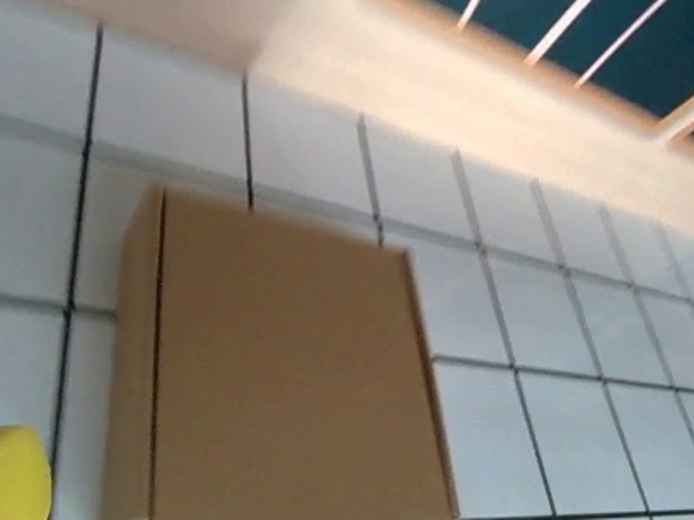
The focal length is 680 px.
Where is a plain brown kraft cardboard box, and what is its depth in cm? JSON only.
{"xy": [278, 382], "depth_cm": 29.9}
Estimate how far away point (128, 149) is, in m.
0.39
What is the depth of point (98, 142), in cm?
37.7
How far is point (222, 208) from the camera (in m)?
0.34
